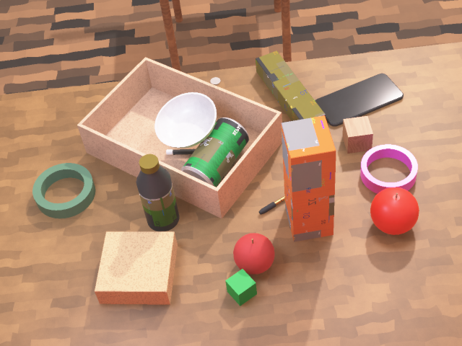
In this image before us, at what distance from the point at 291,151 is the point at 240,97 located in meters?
0.296

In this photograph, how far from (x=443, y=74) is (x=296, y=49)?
1.378 meters

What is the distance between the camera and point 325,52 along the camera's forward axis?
2801mm

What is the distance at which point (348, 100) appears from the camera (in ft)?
4.748

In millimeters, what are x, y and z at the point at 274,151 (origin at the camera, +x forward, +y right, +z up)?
(1392, 78, 39)

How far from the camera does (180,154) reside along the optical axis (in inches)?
55.22

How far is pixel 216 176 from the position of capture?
4.288 ft

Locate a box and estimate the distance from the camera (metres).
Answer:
[136,267], 1.213 metres

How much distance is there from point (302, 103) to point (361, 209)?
23.7 centimetres

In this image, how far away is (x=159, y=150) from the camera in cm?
141.5

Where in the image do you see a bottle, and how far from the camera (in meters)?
(157, 194), 1.225 meters

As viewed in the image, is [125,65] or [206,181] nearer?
[206,181]

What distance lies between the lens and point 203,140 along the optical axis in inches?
52.11

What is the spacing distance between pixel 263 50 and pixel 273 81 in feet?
4.622

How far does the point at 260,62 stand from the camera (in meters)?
1.492

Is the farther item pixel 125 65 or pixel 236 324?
pixel 125 65

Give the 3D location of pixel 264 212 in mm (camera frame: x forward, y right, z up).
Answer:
(1302, 56, -66)

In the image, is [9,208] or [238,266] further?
[9,208]

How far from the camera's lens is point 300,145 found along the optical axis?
1.118 metres
